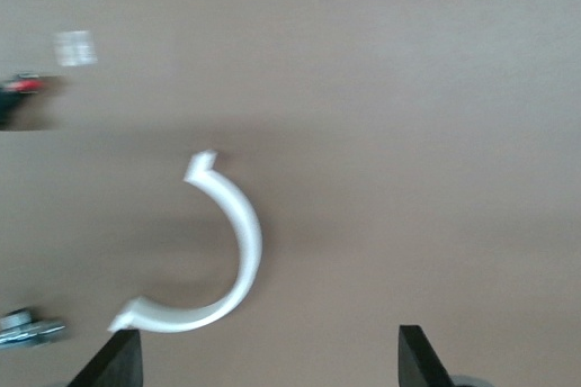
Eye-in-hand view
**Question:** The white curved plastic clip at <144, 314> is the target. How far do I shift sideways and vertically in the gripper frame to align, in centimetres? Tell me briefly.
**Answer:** It's 13.9 cm to the left and 9.7 cm down.

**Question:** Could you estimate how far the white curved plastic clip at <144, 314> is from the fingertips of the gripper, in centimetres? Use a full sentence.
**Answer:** From the end effector fingertips to the white curved plastic clip at <144, 314> it is 29.9 cm.

